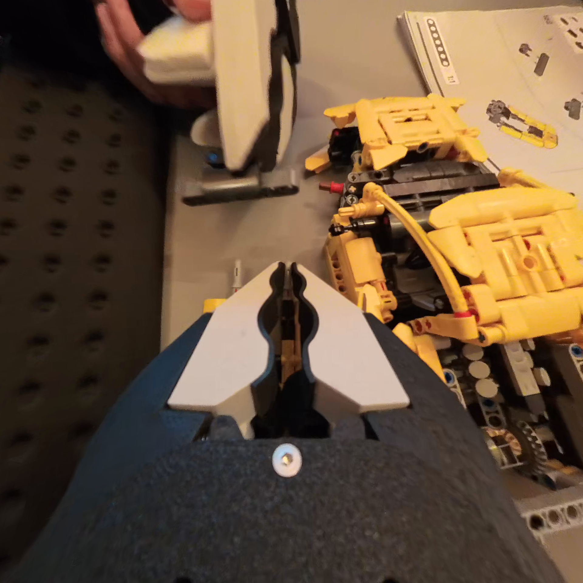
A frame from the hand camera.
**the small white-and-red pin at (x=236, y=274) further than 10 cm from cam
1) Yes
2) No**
1) Yes

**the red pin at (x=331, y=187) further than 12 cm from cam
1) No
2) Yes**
2) Yes

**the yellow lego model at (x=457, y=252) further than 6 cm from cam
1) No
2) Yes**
2) Yes

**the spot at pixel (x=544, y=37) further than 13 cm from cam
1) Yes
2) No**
1) Yes

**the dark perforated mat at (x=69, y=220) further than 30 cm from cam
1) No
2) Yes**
1) No

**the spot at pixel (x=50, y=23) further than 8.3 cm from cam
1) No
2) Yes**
2) Yes

